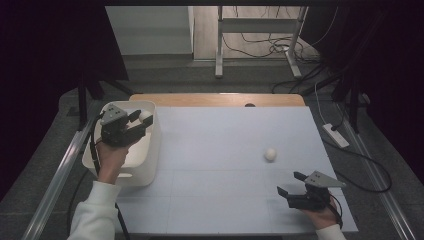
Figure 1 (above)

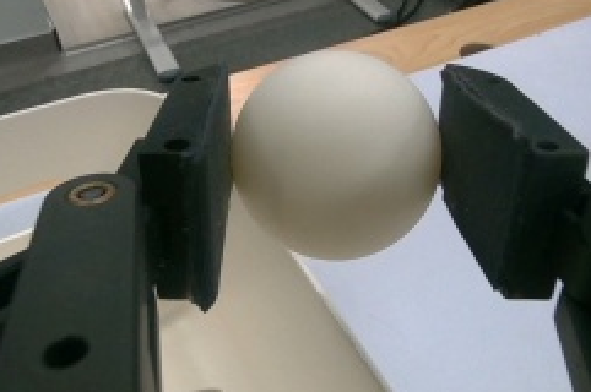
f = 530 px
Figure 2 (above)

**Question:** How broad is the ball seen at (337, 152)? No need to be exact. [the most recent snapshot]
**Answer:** 4 cm

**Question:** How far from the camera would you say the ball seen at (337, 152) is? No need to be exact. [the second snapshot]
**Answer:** 10 cm

